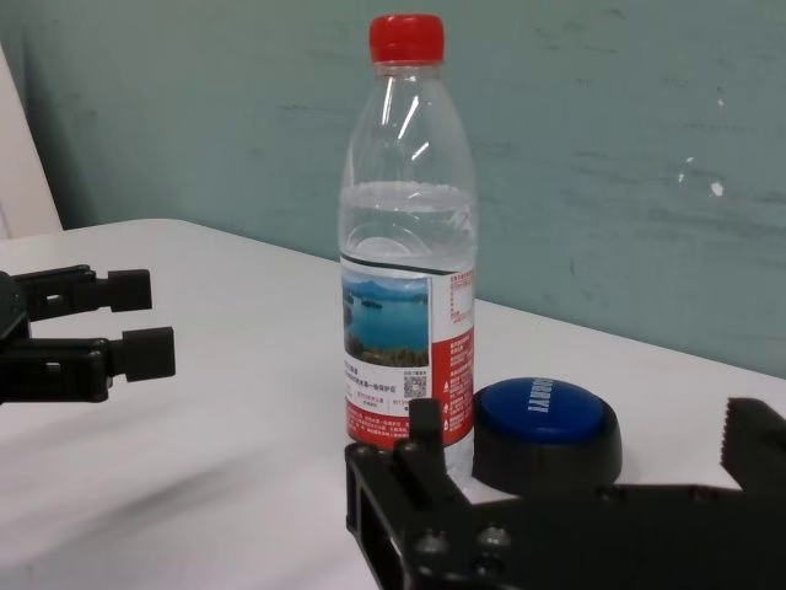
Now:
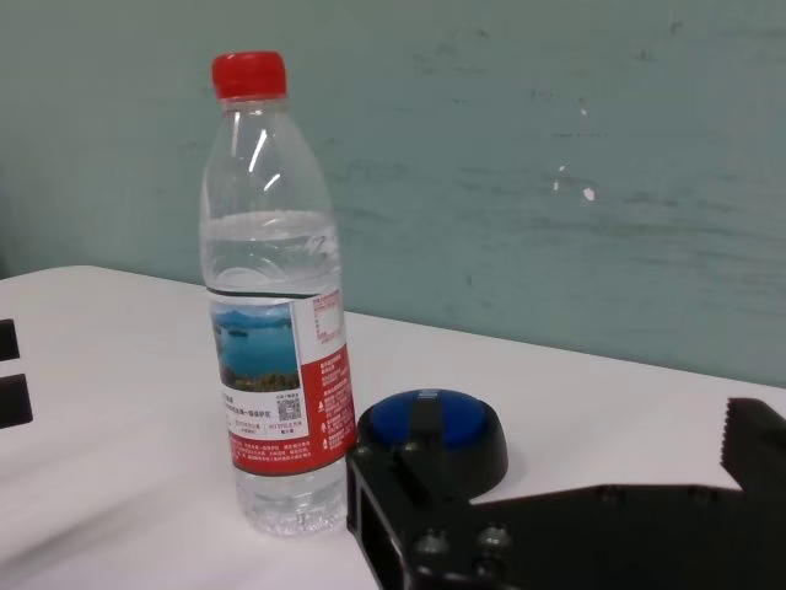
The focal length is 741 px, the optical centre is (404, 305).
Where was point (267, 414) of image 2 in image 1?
[392, 389]
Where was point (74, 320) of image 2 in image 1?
[169, 276]
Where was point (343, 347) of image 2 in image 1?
[471, 328]
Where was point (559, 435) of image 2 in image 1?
[672, 439]
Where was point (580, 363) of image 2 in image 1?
[688, 365]
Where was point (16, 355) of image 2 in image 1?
[149, 306]
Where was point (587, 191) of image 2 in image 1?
[715, 185]
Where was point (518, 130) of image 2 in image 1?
[645, 117]
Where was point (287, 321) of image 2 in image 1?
[424, 296]
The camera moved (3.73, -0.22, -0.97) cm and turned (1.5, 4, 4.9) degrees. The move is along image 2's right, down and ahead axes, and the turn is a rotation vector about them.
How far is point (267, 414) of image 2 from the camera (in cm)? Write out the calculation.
Same point in image 1: (392, 389)
Lens distortion: small
Without the rotation = (392, 389) rotated by (-1.5, -4, -4.9) degrees = (348, 412)
Parallax in x = 348 - 267 = 81 px
Pixels from centre = 348 - 404 = -56 px
Depth = (focal length * move right - pixels from centre * move ahead) / parallax = (741 * 3.73 - (-56) * (-0.97)) / 81 = (2763.93 - 54.32) / 81 = 2709.61 / 81 = 33.5 cm
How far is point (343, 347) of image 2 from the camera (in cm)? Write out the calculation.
Same point in image 1: (471, 328)
Lens distortion: small
Without the rotation = (471, 328) rotated by (-1.5, -4, -4.9) degrees = (422, 344)
Parallax in x = 422 - 343 = 79 px
Pixels from centre = 422 - 404 = 18 px
Depth = (focal length * move right - pixels from centre * move ahead) / parallax = (741 * 3.73 - 18 * (-0.97)) / 79 = (2763.93 - (-17.46)) / 79 = 2781.39 / 79 = 35.2 cm
